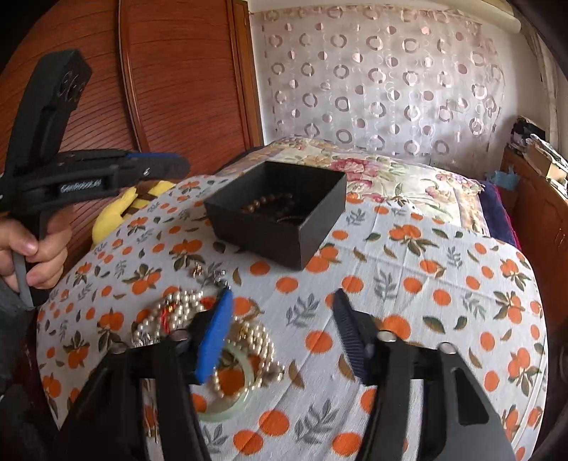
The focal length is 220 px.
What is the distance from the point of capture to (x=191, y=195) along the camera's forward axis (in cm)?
38.5

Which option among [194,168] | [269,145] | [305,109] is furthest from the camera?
[305,109]

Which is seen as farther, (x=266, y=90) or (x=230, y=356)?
(x=266, y=90)

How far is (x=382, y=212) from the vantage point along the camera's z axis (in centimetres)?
27.8

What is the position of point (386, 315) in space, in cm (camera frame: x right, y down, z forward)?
(9.0, 6.7, 16.7)

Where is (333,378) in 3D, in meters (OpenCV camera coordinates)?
(0.037, 0.102, 0.134)

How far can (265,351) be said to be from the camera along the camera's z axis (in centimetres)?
15.2

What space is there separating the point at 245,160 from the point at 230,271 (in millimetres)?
995

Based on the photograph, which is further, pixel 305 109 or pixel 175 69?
pixel 305 109

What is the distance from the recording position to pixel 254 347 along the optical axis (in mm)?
153

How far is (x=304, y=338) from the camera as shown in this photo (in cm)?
16.2

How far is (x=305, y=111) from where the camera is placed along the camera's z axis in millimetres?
1889

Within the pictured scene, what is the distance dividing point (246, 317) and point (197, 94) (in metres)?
1.119

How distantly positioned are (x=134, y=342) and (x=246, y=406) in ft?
0.417

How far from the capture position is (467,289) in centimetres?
16.5

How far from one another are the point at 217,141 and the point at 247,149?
27.4cm

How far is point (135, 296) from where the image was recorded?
0.680ft
